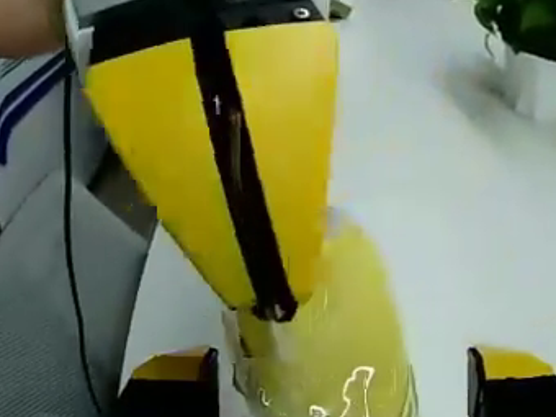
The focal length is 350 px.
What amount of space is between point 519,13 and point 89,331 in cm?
76.7

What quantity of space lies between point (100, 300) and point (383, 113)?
53.6cm

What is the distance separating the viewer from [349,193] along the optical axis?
1.479 feet

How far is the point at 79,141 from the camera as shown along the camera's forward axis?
69.21 inches

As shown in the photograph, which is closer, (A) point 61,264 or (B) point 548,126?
(A) point 61,264

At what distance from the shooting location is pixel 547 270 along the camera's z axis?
0.978 ft

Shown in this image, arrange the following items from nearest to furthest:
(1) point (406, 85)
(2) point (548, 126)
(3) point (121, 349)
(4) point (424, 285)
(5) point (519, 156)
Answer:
(4) point (424, 285)
(3) point (121, 349)
(5) point (519, 156)
(2) point (548, 126)
(1) point (406, 85)

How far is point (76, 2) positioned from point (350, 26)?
1.150 metres

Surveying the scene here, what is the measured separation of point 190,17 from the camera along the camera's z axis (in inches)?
2.30

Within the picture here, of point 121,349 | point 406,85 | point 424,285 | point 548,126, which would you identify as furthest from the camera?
point 406,85

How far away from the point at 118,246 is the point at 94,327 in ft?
0.365

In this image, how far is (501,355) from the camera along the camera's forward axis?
3.27 inches

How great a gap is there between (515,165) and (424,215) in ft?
0.622

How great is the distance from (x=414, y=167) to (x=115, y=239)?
0.423 meters

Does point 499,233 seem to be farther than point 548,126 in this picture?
No

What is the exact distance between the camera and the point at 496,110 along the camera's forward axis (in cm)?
53.9

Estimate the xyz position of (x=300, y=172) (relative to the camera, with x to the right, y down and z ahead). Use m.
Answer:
(0.003, -0.005, 0.048)

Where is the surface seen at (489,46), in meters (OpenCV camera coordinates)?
(0.595, -0.479, 0.786)

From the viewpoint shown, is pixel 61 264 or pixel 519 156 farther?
pixel 519 156

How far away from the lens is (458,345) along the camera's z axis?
27.4 cm

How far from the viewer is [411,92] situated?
62.9cm

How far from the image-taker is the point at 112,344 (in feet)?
1.198

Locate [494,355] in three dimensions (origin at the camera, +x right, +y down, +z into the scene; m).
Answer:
(0.065, 0.047, 0.085)
